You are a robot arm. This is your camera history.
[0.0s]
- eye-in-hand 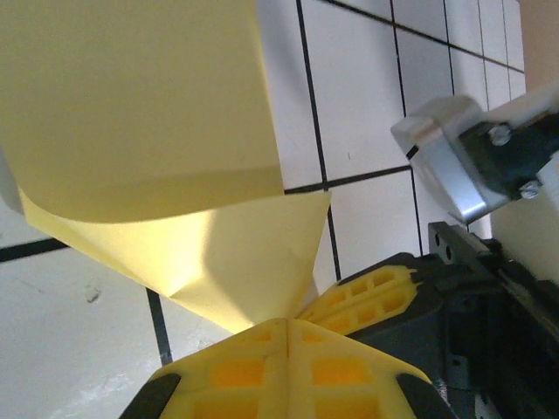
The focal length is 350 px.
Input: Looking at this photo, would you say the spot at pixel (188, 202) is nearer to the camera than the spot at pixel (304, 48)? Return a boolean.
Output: True
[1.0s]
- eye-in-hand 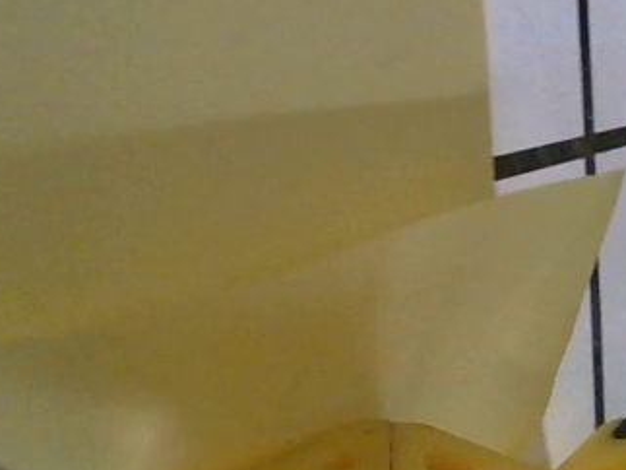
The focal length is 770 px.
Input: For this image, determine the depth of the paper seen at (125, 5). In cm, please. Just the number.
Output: 7.8
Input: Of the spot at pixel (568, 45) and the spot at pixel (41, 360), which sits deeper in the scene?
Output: spot at pixel (568, 45)
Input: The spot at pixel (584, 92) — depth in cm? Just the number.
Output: 13.5
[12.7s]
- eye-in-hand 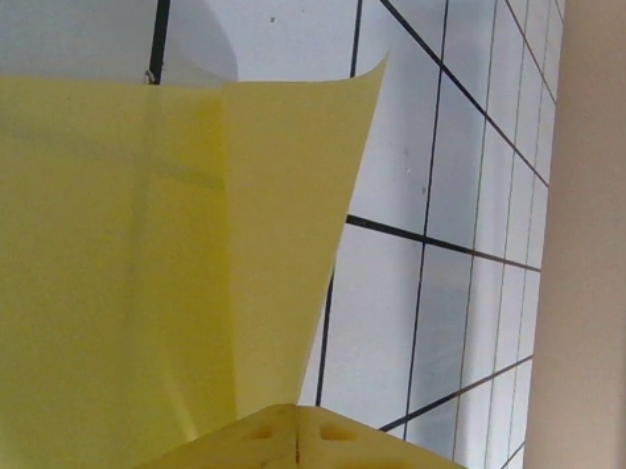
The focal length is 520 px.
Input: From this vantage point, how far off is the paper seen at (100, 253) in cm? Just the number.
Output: 11.9
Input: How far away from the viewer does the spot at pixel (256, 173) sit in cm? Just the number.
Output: 16.0
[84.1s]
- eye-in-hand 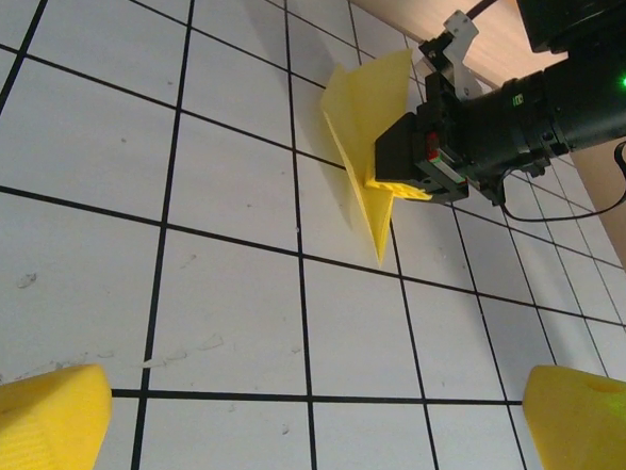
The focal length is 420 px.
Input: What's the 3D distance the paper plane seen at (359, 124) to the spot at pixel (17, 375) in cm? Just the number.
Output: 32.4
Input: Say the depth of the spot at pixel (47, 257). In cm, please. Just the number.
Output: 21.6
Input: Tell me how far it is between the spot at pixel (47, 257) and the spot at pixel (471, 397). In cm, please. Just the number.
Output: 31.6
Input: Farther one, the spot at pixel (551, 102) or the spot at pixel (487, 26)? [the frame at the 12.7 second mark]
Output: spot at pixel (551, 102)
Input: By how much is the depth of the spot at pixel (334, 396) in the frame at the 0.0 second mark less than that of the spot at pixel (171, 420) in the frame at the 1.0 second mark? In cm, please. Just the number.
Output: 2.4
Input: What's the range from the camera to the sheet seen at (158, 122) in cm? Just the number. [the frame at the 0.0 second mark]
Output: 12.1
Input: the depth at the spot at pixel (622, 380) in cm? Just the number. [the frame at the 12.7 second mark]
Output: 62.8
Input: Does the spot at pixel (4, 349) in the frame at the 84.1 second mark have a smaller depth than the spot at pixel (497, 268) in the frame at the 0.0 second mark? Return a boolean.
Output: False
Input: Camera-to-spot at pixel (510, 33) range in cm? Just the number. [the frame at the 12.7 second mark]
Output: 43.3
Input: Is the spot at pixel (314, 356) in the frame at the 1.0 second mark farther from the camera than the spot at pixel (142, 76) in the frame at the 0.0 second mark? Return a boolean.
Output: False
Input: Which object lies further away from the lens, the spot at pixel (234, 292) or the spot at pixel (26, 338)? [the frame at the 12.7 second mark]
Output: spot at pixel (234, 292)
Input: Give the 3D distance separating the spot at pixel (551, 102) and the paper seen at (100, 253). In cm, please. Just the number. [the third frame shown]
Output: 61.2
